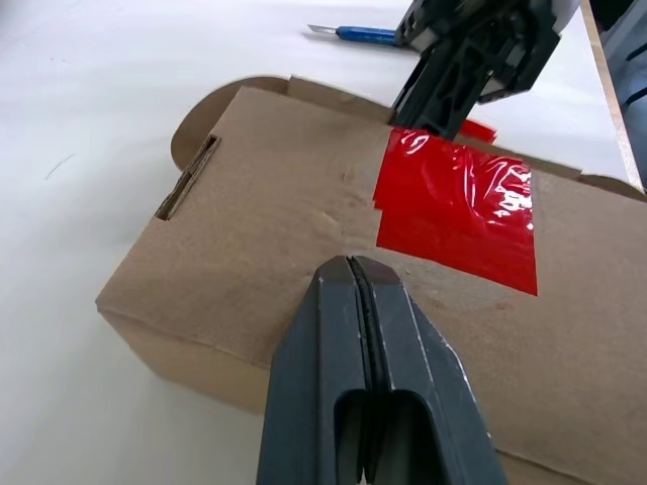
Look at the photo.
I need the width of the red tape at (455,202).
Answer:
~4.8 cm
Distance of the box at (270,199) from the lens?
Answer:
~11.4 cm
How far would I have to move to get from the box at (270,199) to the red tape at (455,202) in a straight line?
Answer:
~5.5 cm
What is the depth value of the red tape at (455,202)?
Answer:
~12.0 cm
